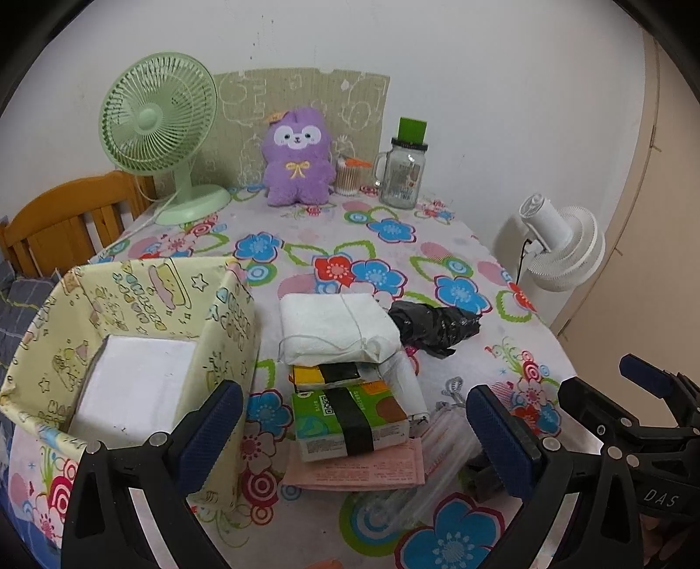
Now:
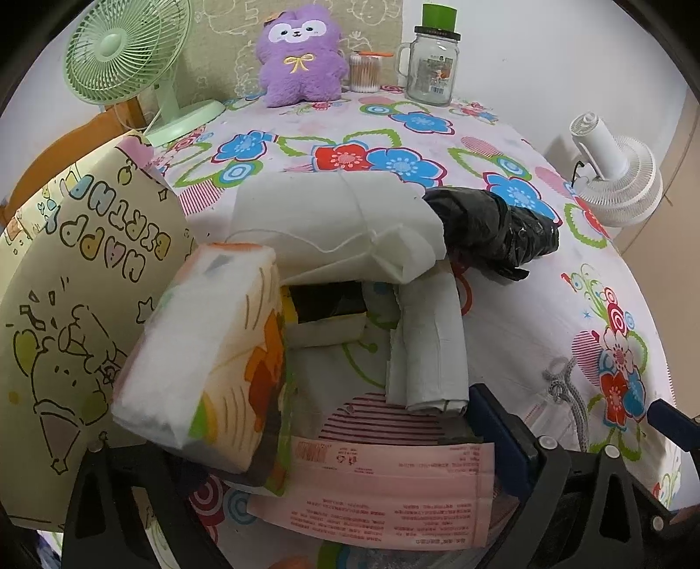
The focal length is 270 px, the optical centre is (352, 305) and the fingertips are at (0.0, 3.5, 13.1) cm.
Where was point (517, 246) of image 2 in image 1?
[448, 335]
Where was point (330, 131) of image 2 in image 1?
[323, 240]
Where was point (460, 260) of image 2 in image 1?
[413, 346]
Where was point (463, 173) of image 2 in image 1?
[419, 280]
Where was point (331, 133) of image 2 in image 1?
[324, 243]
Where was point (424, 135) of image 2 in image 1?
[392, 245]
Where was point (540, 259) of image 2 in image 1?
[468, 339]
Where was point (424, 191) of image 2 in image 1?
[390, 302]
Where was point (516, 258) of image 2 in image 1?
[448, 342]
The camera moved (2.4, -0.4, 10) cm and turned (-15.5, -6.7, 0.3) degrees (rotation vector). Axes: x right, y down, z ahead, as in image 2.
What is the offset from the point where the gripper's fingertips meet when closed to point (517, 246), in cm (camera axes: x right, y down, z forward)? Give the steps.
Match in image 1: (448, 335)
Lens distortion: too large to triangulate
Depth by eye ≈ 13.6 cm
Right of the camera ≈ 9.8 cm
Down from the camera ≈ -3.5 cm
From the fingertips = (right, down, depth) - fingertips = (9.8, -3.5, 13.6) - (0.0, 3.5, 13.1) = (9.8, -7.0, 0.5) cm
Between the fingers? no
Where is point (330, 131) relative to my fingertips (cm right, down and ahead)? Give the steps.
Match in image 1: (323, 240)
Lens distortion: too large to triangulate
Depth by eye ≈ 25.2 cm
Right of the camera ≈ -2.4 cm
Down from the camera ≈ -19.3 cm
From the fingertips = (right, down, depth) - fingertips = (-2.4, -19.3, 25.2) - (0.0, 3.5, 13.1) = (-2.4, -22.8, 12.1) cm
Between the fingers? no
